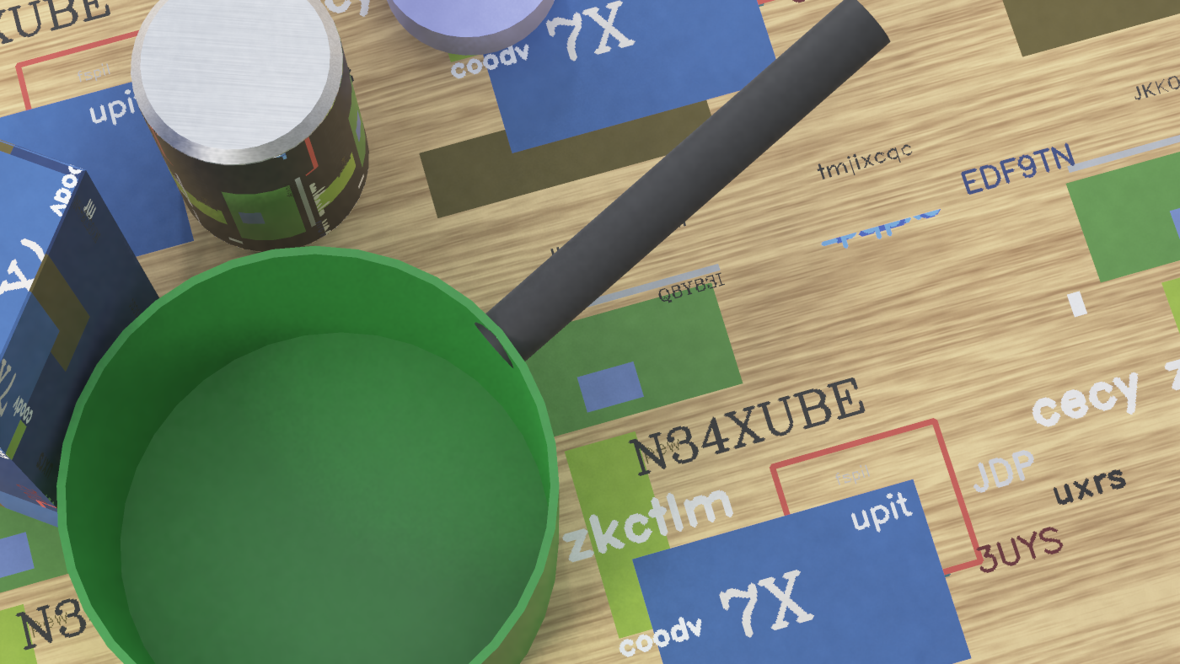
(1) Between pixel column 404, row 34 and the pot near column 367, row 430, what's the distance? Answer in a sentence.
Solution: That's roughly 160 millimetres.
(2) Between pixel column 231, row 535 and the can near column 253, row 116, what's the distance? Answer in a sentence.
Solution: That's roughly 165 millimetres.
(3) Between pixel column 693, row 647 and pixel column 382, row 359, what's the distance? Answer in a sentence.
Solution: That's roughly 159 millimetres.
